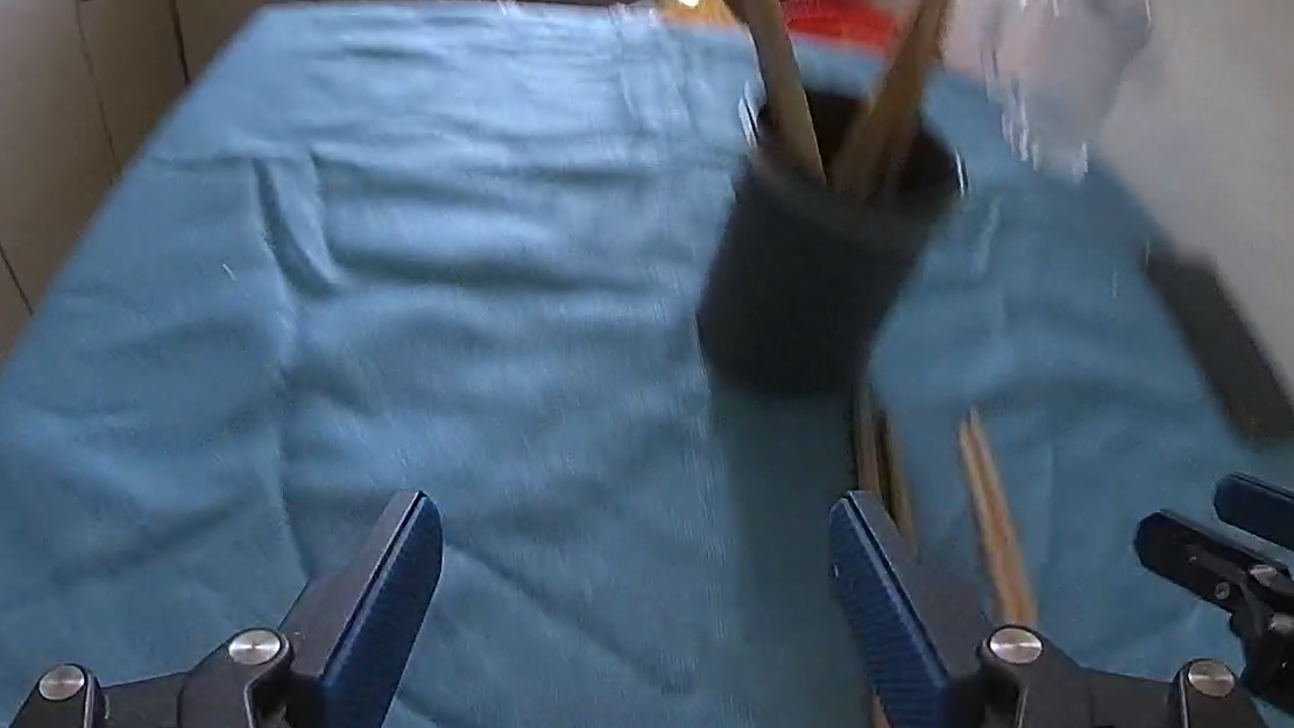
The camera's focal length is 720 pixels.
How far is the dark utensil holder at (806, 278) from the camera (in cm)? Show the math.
Physical size ≈ 6.7 cm
Edge pixels: (727, 224), (908, 276)
Apparent size = sqrt((908 - 727)^2 + (276 - 224)^2) = 188 px
Depth = focal length * physical size / apparent size = 720 * 6.7 / 188 = 25.7 cm
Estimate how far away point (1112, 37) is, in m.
0.413
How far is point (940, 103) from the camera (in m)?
0.527
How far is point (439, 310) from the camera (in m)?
0.287
